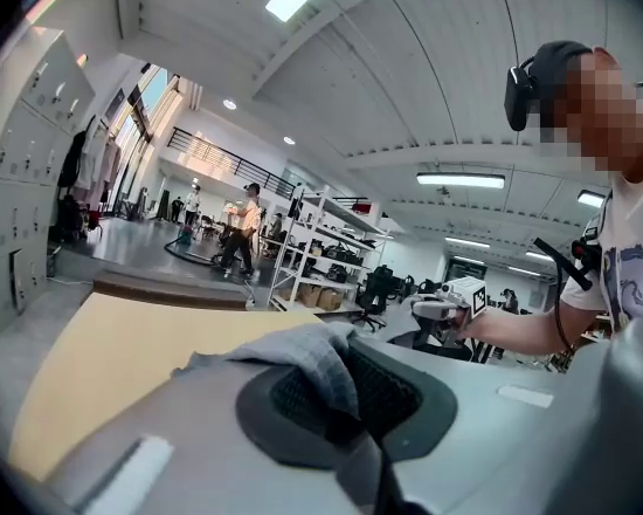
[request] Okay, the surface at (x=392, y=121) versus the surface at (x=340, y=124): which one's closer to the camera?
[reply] surface at (x=392, y=121)
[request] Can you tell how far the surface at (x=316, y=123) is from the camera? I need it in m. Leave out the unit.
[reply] 2.21
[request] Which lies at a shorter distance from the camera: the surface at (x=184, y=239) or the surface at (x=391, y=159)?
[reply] surface at (x=391, y=159)
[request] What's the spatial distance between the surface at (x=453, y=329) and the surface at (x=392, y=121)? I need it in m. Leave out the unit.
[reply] 2.37
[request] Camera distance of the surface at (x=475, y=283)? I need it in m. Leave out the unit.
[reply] 0.30
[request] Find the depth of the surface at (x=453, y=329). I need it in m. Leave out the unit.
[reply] 0.31
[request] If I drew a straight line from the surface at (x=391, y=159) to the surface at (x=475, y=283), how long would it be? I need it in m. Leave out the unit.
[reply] 2.61
